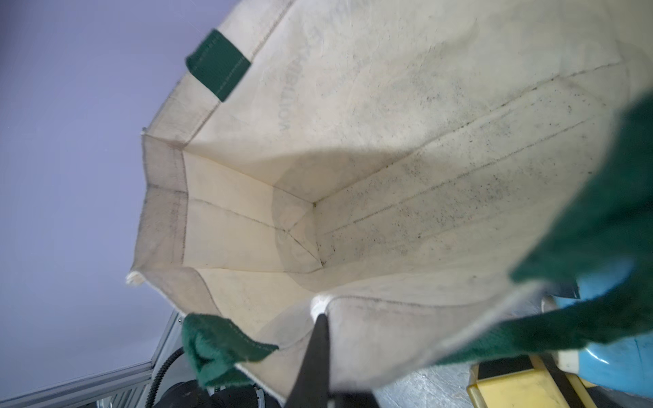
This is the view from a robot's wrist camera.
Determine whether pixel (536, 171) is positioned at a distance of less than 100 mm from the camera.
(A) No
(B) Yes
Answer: A
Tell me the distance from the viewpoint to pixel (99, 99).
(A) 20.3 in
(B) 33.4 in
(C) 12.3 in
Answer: C
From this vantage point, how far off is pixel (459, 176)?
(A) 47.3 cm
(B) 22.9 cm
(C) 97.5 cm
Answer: B
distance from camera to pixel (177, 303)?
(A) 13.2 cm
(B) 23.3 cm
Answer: A
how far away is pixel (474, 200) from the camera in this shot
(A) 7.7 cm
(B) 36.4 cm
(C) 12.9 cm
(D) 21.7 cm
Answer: D
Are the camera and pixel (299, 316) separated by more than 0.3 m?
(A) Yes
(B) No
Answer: B
